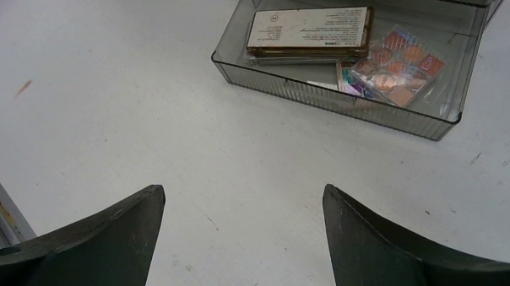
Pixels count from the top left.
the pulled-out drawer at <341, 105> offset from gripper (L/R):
right by 8.9 centimeters
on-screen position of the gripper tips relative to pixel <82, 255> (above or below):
above
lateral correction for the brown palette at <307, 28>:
right
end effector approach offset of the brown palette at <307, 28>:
23.9 centimeters
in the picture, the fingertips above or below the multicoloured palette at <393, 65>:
below
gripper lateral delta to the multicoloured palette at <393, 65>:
right by 14.0 centimeters
